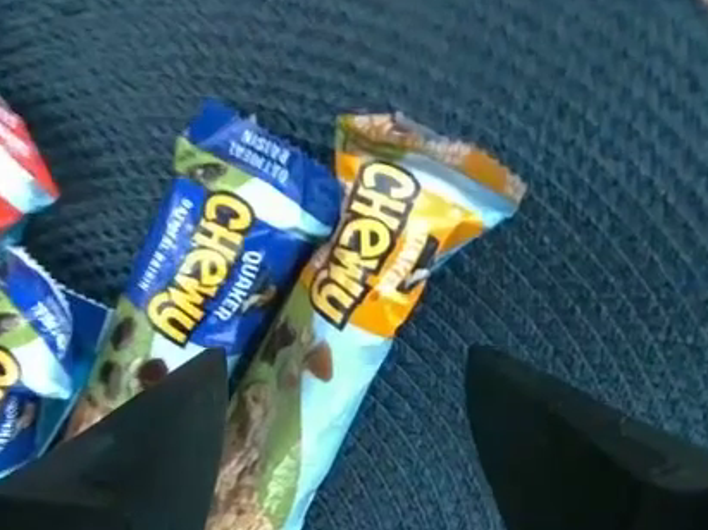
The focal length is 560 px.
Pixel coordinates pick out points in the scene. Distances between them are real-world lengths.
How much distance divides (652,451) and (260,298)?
84mm

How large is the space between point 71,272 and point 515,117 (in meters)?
0.120

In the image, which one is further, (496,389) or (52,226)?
(52,226)

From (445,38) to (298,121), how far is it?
0.038m

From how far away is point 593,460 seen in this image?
0.229 feet

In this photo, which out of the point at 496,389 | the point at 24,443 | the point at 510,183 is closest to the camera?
the point at 496,389

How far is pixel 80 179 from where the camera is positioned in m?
0.139

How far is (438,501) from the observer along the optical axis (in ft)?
0.480

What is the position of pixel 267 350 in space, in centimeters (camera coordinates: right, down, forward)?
(-2.1, 2.0, 13.2)

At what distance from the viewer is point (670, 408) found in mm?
140

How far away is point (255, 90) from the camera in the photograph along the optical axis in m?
0.134

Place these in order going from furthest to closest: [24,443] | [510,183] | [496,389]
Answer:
[24,443] → [510,183] → [496,389]

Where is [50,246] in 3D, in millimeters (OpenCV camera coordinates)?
(-83, -5, 144)

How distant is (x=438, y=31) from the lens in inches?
5.14

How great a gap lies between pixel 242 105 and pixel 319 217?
0.036 metres

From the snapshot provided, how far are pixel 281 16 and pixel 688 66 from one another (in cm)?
9.1

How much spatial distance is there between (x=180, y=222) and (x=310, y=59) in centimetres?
5.0

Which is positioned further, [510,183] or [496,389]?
[510,183]

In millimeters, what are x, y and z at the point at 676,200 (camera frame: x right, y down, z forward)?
(72, -14, 132)

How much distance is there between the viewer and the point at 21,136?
13.7cm

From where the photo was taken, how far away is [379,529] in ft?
0.486

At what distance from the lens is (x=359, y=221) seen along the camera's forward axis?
121 mm
